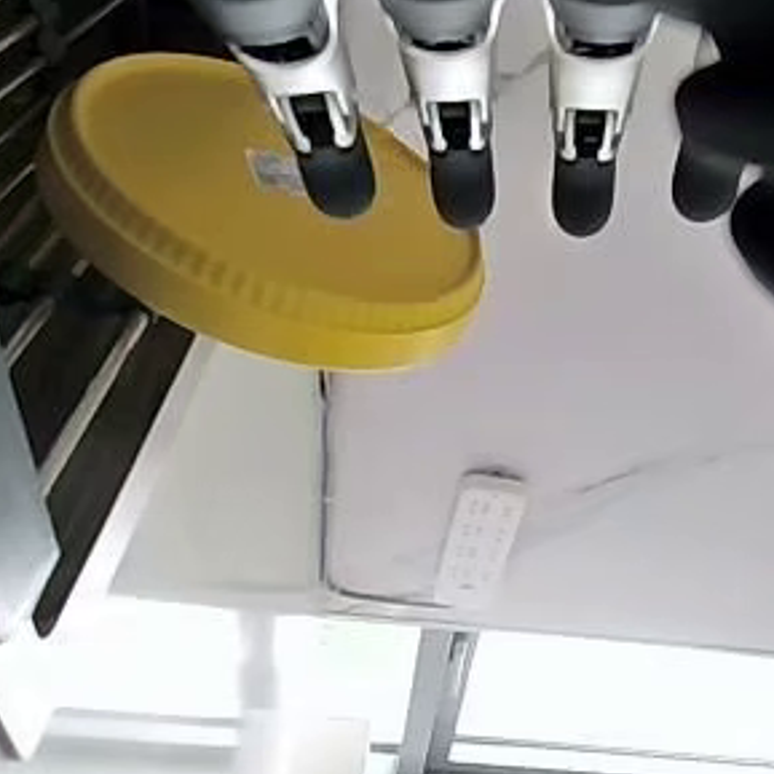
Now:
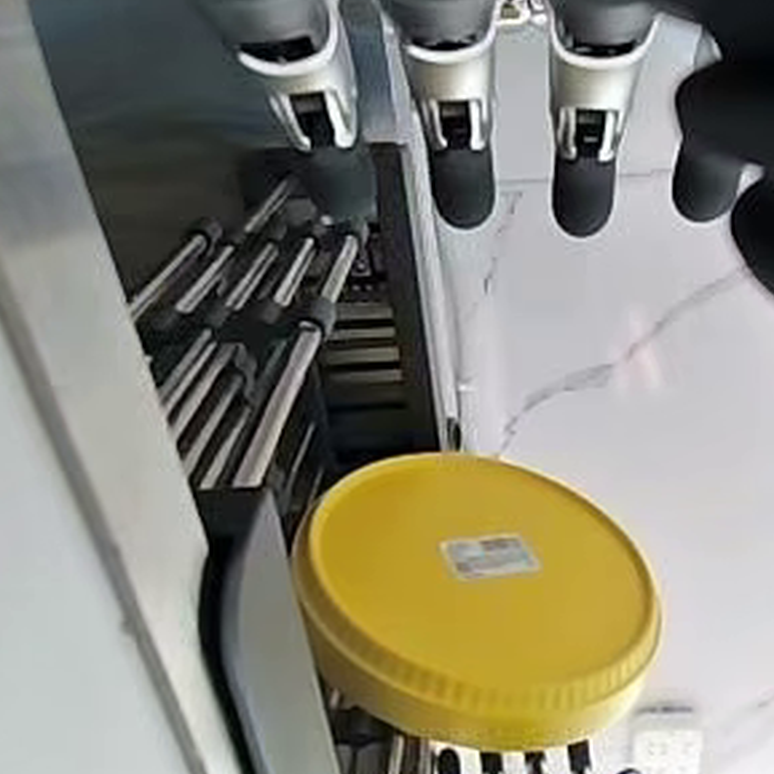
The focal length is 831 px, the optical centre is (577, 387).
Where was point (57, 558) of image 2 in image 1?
out of view
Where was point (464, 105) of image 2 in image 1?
on the gripper
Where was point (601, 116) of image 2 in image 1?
on the gripper
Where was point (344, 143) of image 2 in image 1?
on the gripper
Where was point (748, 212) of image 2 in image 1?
on the gripper
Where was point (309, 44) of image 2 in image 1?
on the gripper
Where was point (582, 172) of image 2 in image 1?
on the gripper
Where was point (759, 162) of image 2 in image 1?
on the gripper
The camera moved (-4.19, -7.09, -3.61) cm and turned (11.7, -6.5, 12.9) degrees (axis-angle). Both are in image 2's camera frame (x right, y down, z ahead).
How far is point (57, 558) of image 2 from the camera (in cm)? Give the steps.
Match in image 1: out of view, so can't triangulate
Depth: about 11.7 cm
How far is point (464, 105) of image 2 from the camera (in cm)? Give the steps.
Match in image 1: it moves with the camera, so can't triangulate
Depth: about 15.5 cm
